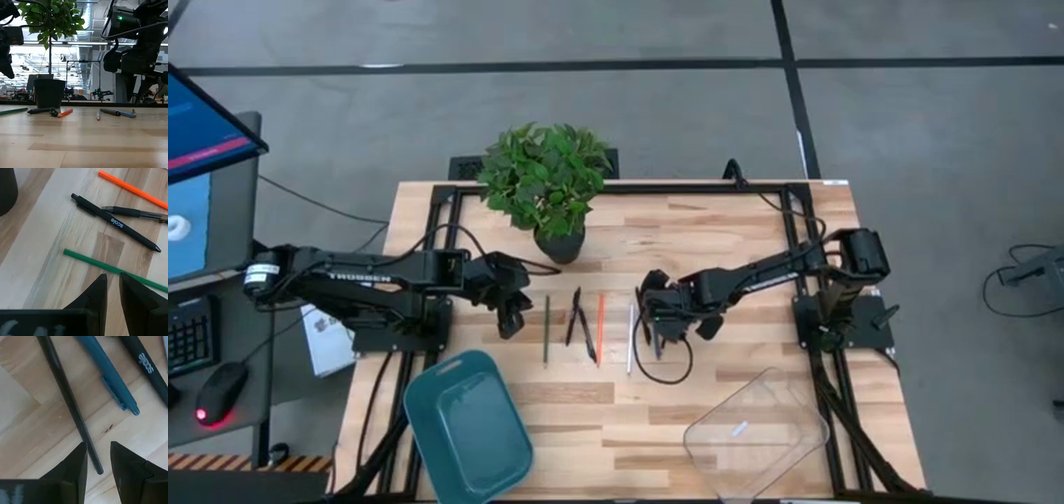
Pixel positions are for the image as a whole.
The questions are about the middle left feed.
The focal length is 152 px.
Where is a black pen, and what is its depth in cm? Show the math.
Position in the image: (115, 222)
Edge pixels: (71, 196), (160, 250)
Apparent size = √((160 − 71)² + (250 − 196)²) = 104 px
True size ≈ 14.6 cm
Depth = focal length × true size / apparent size = 152 × 14.6 / 104 = 21.3 cm
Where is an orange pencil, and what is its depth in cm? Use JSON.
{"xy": [143, 195], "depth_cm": 22.9}
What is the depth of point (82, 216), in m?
0.209
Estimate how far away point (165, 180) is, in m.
0.248
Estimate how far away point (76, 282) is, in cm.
18.9
